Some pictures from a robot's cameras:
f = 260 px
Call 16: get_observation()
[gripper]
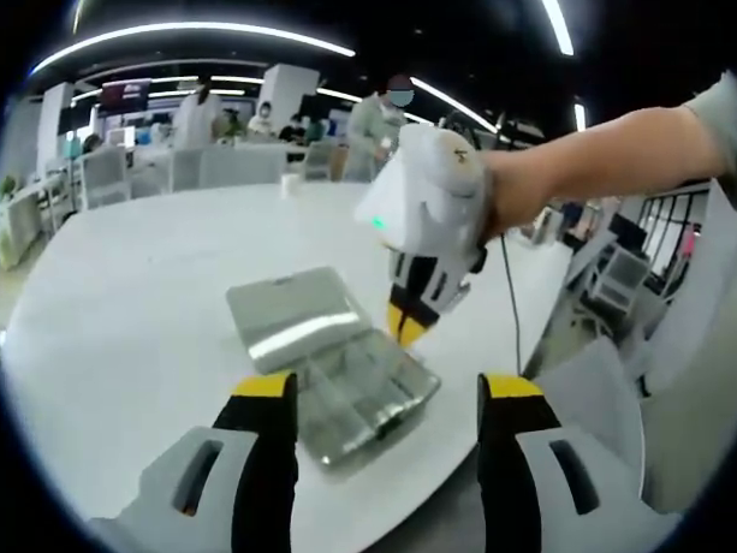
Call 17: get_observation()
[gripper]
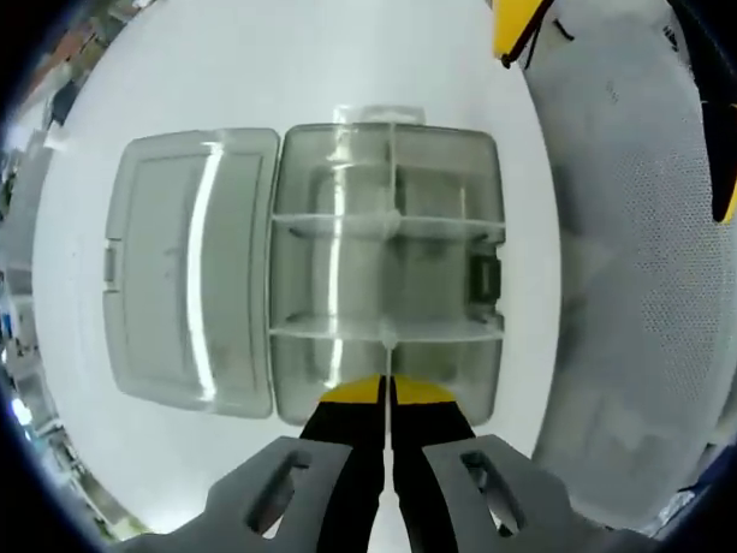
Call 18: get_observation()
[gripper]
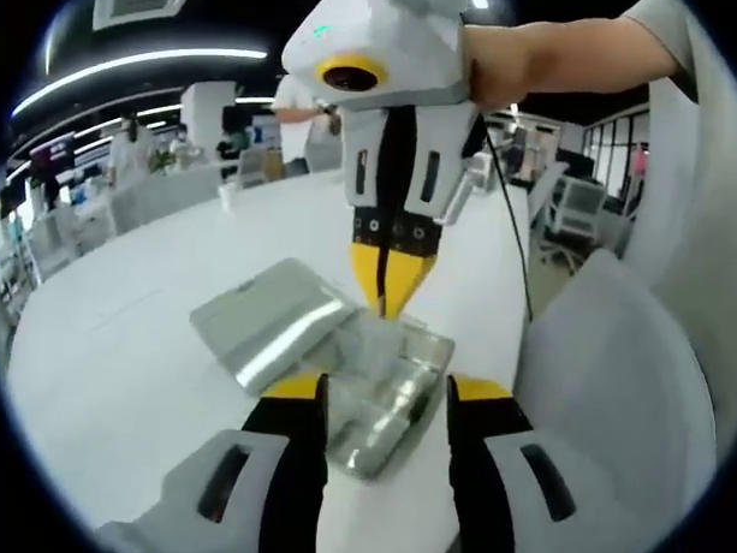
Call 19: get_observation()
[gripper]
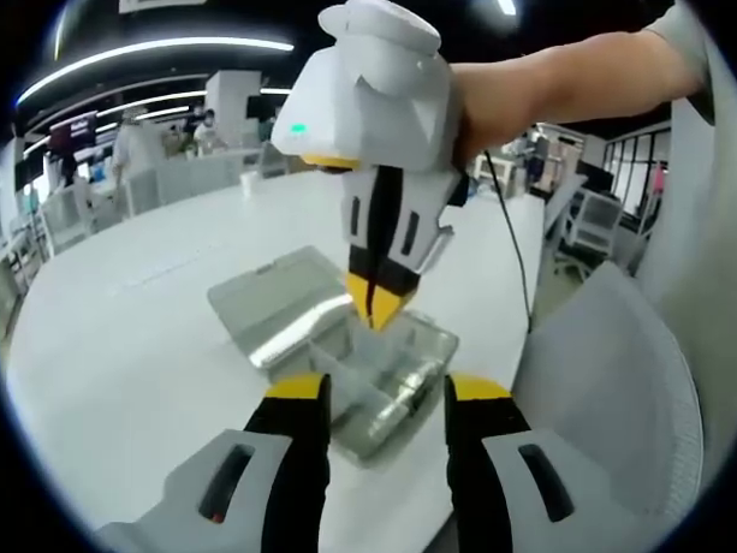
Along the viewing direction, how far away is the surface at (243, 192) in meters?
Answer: About 0.897 m.
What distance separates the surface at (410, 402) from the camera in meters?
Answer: 0.193 m from the camera.
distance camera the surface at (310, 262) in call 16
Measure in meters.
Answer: 0.536 m, roughly.
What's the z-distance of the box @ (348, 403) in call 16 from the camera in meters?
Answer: Maybe 0.220 m.
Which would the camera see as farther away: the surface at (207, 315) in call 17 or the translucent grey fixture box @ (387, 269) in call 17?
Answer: The translucent grey fixture box @ (387, 269) in call 17.
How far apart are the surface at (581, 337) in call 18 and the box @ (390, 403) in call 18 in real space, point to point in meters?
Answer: Around 0.219 m, point to point.
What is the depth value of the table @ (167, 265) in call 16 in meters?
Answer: 0.411 m, roughly.
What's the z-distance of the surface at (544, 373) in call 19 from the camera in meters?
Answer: The depth is 0.238 m.
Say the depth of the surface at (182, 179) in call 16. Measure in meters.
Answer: About 1.162 m.
